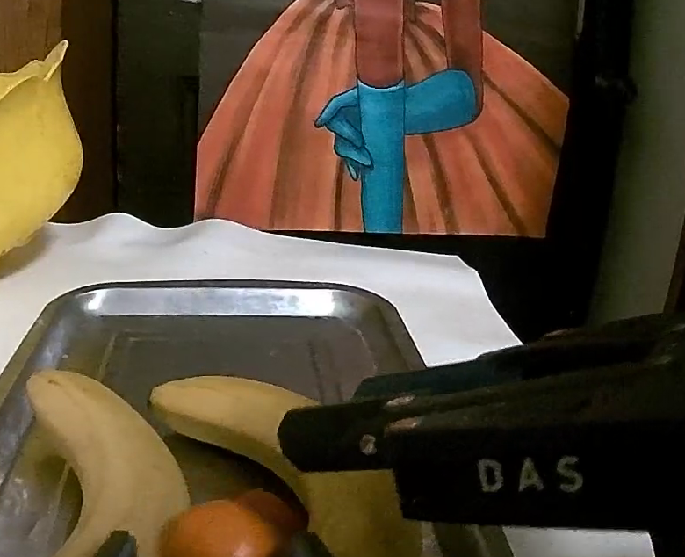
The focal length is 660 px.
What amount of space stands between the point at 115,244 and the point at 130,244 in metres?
0.012

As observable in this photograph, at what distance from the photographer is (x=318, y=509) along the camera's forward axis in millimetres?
198

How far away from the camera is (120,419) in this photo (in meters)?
0.221

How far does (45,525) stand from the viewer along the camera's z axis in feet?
0.655

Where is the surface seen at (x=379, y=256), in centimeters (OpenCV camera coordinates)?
(3.2, -1.8, 54.9)

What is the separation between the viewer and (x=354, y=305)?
39.8 centimetres

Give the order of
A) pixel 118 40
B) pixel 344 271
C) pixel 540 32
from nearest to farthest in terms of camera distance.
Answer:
pixel 344 271 < pixel 118 40 < pixel 540 32

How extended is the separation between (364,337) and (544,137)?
0.761 metres

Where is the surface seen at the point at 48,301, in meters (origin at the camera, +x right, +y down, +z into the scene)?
(-0.172, 0.011, 0.358)

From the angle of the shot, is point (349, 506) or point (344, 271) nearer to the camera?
point (349, 506)

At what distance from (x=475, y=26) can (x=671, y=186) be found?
0.394m

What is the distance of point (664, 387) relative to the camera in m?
0.099

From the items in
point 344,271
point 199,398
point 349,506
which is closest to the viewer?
point 349,506

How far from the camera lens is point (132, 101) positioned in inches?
30.09

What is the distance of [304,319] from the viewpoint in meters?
0.392

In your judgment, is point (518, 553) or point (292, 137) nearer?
point (518, 553)

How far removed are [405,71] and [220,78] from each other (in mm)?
259

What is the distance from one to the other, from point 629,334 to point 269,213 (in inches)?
29.20

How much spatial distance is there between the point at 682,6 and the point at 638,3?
115 millimetres

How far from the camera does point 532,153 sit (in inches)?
39.89

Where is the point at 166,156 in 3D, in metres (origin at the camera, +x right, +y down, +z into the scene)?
(-0.219, -0.160, 0.806)

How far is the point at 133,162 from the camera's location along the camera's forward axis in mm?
794
